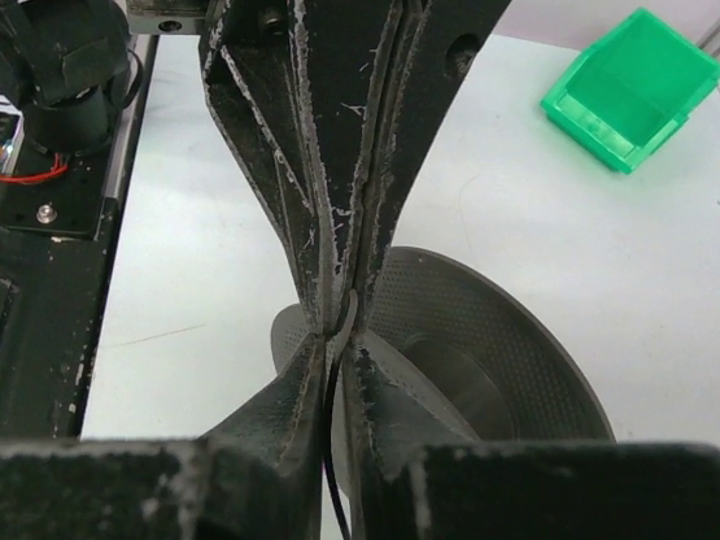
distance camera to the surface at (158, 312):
41.6 centimeters
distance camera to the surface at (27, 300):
39.3 centimeters
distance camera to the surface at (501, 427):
27.7 centimeters
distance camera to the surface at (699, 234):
60.9 centimeters
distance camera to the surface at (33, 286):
39.9 centimeters
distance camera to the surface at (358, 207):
12.6 centimeters
